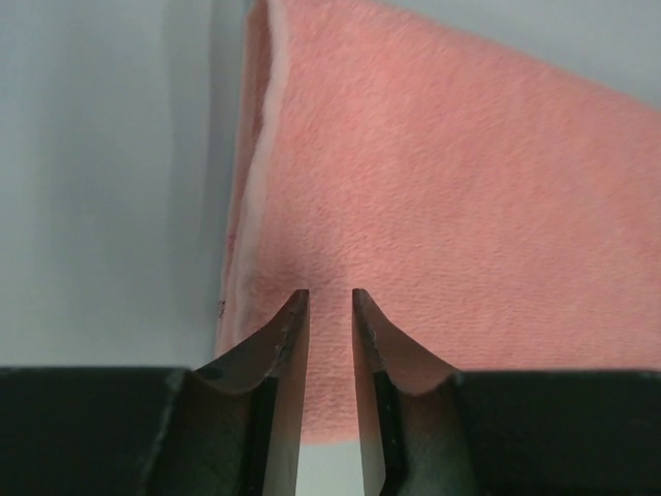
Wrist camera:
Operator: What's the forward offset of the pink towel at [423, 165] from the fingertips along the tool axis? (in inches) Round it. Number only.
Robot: 2
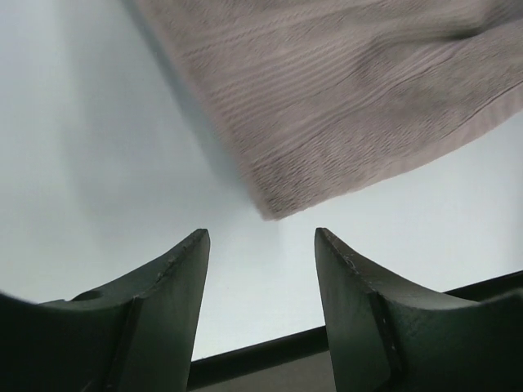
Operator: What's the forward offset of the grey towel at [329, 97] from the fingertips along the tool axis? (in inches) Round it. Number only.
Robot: 4
